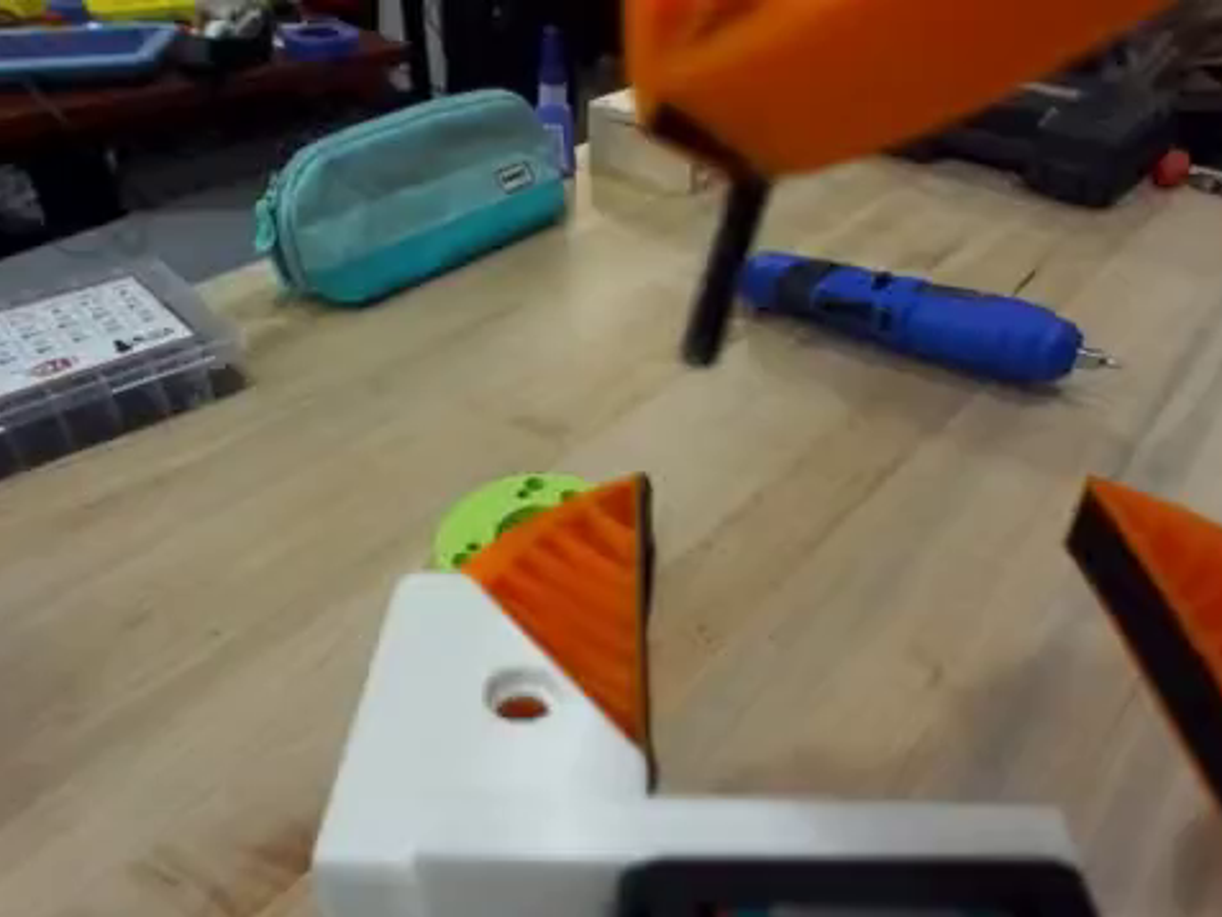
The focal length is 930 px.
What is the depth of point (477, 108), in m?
0.66
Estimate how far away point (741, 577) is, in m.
0.42
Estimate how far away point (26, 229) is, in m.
2.35
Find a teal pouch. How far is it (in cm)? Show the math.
Location: (403, 190)
Edge pixels: (379, 119), (443, 272)
Size in pixels = sqrt((443 - 379)^2 + (272 - 119)^2) = 166 px
Physical size: about 10.4 cm
Depth = focal length * physical size / size in pixels = 930 * 10.4 / 166 = 58.3 cm
